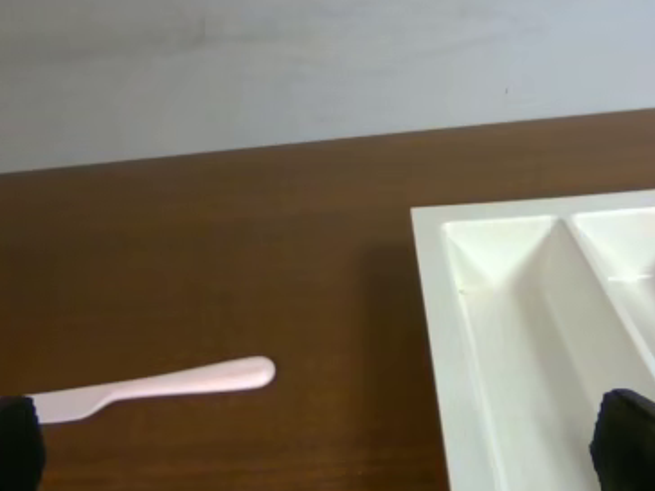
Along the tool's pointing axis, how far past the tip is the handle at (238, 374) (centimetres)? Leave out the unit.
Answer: 18.7
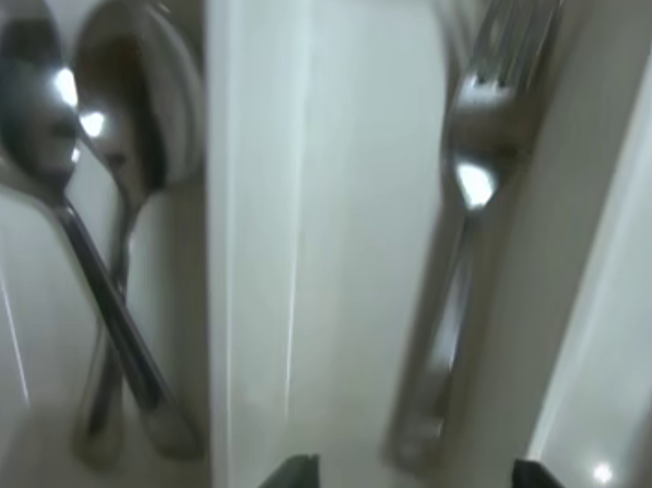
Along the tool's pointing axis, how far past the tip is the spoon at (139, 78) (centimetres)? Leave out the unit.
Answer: 10.7
